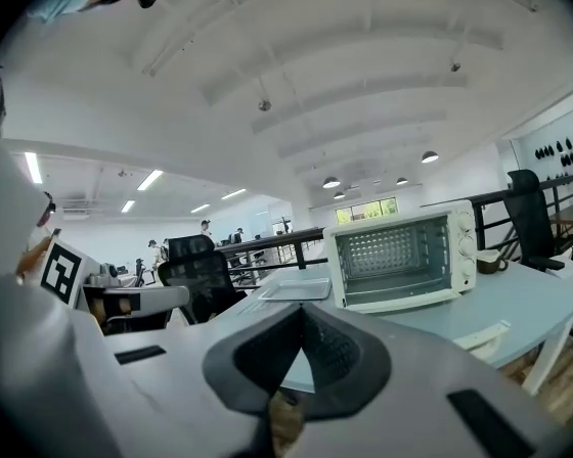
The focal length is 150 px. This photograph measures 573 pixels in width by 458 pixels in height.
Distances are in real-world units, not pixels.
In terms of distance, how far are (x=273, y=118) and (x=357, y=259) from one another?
12.203 feet

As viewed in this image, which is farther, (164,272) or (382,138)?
(382,138)

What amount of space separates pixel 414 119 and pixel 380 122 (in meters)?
1.05

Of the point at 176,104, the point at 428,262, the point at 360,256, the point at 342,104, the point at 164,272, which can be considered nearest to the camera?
the point at 428,262

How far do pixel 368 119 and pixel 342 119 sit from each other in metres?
0.73

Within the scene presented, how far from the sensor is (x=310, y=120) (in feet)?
10.82

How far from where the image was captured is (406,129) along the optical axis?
10.608ft

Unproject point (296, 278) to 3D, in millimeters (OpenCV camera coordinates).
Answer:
(55, 295, 896)

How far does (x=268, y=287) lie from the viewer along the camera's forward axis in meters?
0.83

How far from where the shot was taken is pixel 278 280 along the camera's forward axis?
92.8cm

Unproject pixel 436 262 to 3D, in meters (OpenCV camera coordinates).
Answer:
(0.484, 0.112, 0.369)

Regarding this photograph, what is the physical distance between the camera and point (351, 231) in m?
0.38

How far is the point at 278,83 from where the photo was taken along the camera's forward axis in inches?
85.29

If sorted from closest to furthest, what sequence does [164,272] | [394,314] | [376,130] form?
[394,314]
[164,272]
[376,130]

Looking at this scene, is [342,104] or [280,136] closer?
[342,104]

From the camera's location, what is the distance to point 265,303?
637 millimetres

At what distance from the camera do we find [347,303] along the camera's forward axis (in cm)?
41.6

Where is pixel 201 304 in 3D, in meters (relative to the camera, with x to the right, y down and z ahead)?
(-0.555, 0.480, 0.890)

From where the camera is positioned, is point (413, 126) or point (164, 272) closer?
point (164, 272)

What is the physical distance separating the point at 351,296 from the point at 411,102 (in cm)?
470.7

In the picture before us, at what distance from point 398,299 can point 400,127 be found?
5099mm

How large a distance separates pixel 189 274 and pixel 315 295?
2.781 ft

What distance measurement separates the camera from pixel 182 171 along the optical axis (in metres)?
2.06
